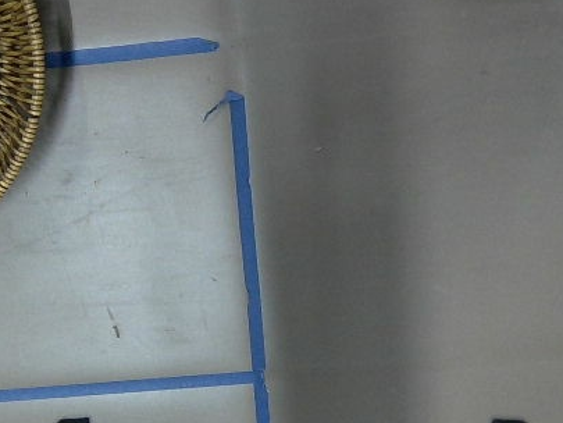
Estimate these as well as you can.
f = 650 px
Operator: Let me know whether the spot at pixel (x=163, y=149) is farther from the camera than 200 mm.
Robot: yep
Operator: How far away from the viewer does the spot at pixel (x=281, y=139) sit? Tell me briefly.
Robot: Approximately 439 mm.
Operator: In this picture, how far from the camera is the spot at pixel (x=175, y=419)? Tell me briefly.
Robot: Somewhere near 493 mm.
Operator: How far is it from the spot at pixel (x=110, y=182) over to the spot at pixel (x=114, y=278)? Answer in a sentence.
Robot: I'd say 71 mm.
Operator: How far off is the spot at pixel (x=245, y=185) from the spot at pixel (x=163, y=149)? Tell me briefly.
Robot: Approximately 61 mm.
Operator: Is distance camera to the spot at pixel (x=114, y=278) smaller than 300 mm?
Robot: nope
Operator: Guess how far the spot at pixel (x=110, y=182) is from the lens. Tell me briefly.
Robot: Looks like 440 mm.
